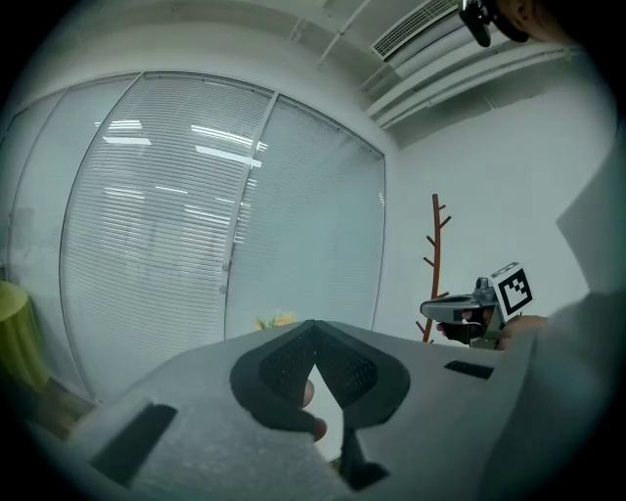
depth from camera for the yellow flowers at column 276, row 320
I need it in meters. 0.519 meters
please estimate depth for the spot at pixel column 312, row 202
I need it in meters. 0.872 meters
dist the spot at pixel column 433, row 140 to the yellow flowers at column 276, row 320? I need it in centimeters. 197.7 centimeters
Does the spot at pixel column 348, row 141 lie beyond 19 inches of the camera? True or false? True
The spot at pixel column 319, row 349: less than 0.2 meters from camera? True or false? True
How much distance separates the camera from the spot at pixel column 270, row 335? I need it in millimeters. 80 millimeters
